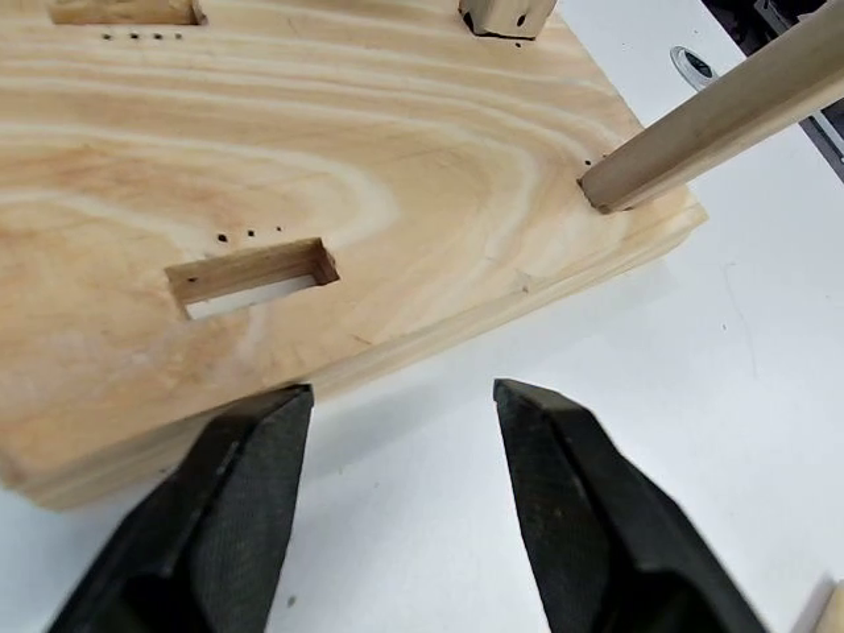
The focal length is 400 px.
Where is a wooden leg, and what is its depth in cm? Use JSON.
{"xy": [793, 78], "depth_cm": 9.5}
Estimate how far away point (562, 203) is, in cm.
14.5
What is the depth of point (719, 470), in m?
0.15
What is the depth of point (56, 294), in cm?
8.2
